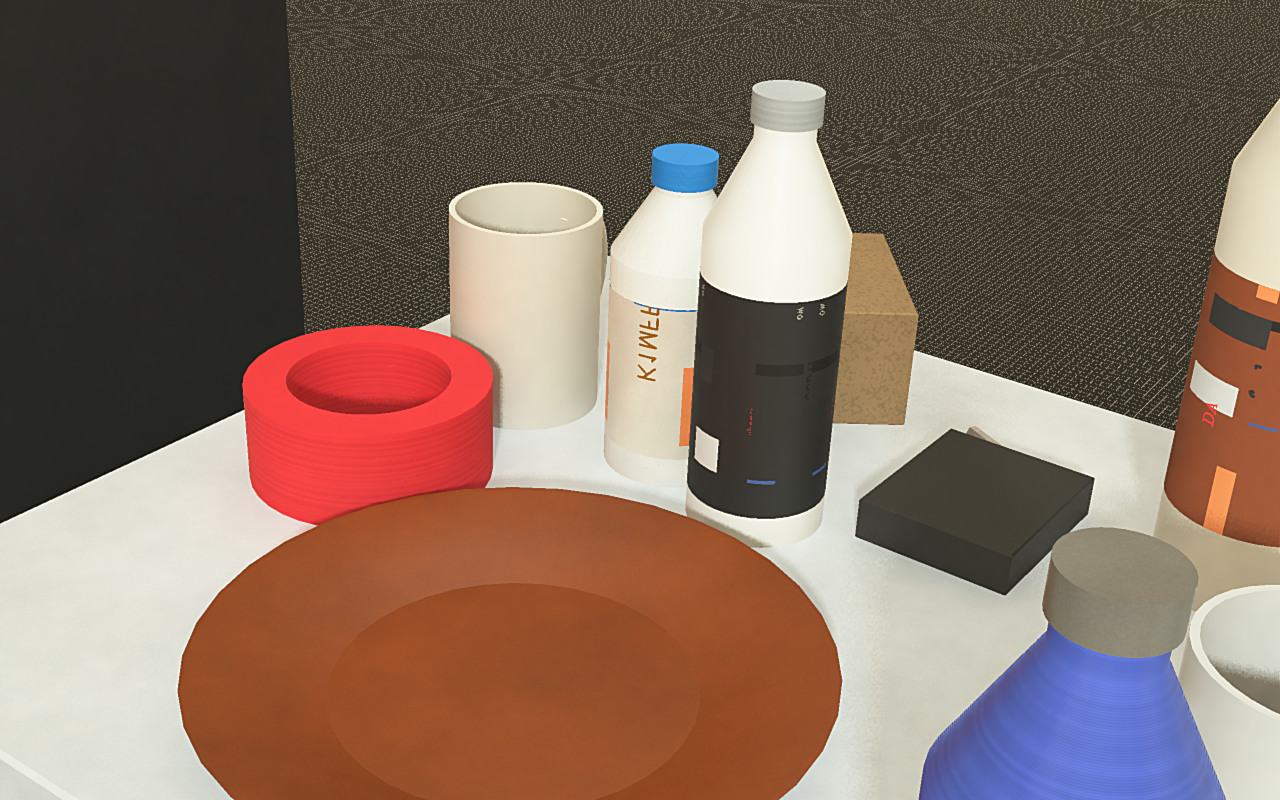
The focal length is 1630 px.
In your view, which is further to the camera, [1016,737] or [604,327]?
[604,327]

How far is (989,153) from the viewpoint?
131.09 inches

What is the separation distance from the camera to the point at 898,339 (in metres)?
0.818

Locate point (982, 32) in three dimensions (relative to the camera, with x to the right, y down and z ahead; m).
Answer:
(0.885, -0.949, 4.222)

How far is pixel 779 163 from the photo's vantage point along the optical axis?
0.665 meters

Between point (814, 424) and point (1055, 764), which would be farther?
point (814, 424)

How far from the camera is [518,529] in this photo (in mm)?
710

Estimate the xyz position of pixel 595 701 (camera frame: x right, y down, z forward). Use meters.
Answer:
(-0.017, 0.114, 0.620)

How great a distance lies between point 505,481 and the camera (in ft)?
2.536

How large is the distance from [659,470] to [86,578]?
25.9 centimetres

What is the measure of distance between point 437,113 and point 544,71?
405 millimetres

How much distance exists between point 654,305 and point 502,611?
157 millimetres

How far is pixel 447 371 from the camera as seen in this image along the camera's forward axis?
0.774 m

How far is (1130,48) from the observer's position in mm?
4137

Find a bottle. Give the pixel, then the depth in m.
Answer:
(657, 319), 0.736 m

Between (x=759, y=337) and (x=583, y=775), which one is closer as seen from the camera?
(x=583, y=775)

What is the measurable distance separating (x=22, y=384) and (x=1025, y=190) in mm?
2407

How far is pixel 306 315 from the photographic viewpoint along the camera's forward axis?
8.162 feet
